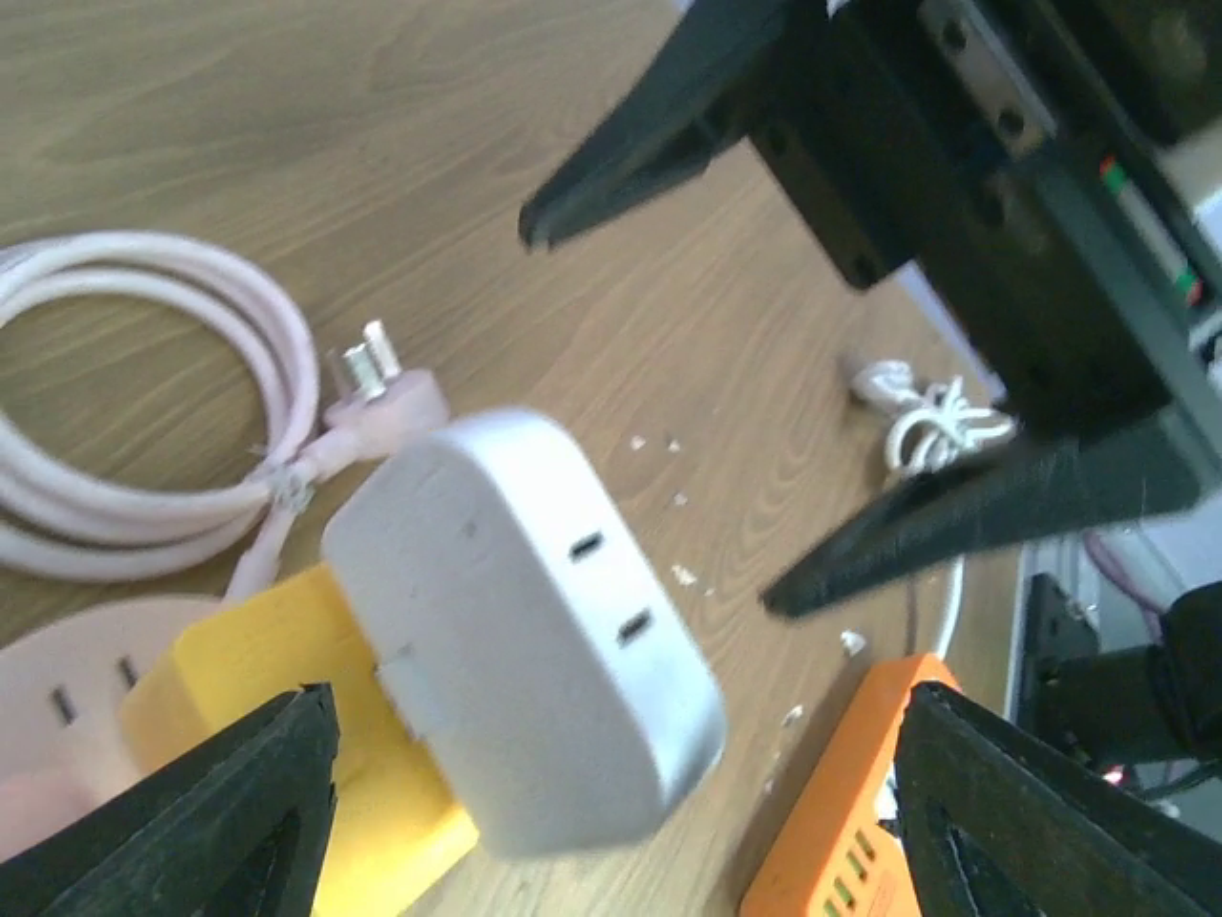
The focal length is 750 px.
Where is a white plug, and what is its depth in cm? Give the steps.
Position in the image: (541, 660)
Opposite edges: (409, 444), (641, 837)
Size in the image = √((641 - 409)² + (837 - 444)²) = 456 px
Real size ≈ 6.2 cm
Depth = focal length · real size / size in the image = 750 · 6.2 / 456 = 10.2 cm
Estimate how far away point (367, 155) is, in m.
0.306
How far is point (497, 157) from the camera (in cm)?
35.4
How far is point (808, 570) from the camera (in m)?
0.151
